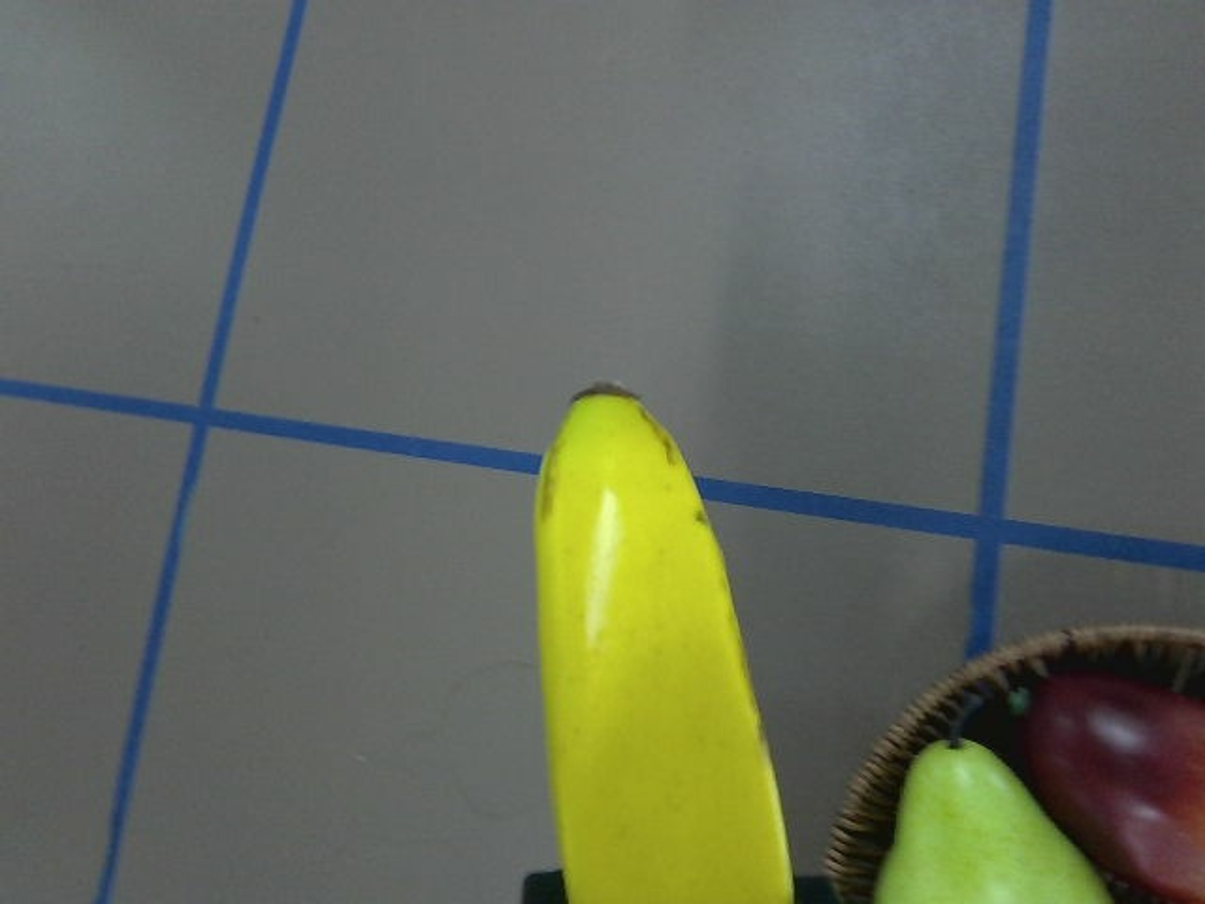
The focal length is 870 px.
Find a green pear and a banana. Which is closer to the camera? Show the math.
Green pear: pixel (976, 842), depth ≈ 28.9 cm
Banana: pixel (667, 805), depth ≈ 13.9 cm
Depths: 13.9 < 28.9
Closer to the camera: banana
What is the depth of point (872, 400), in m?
0.386
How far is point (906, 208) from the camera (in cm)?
39.5
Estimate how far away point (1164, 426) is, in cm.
35.2
